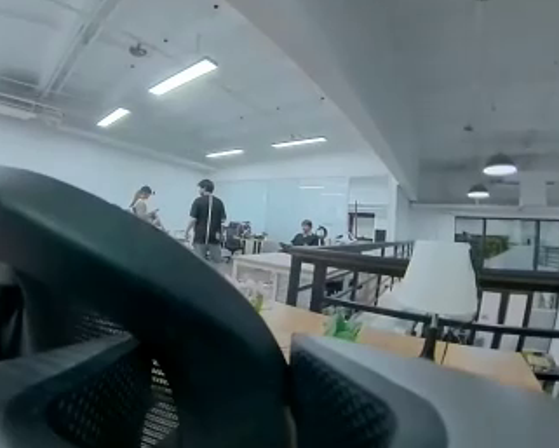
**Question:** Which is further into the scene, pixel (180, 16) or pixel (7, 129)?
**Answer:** Pixel (7, 129).

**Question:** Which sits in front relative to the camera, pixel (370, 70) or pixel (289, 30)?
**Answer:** Pixel (289, 30).

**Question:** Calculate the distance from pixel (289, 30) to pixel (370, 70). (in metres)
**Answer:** 1.35 meters.

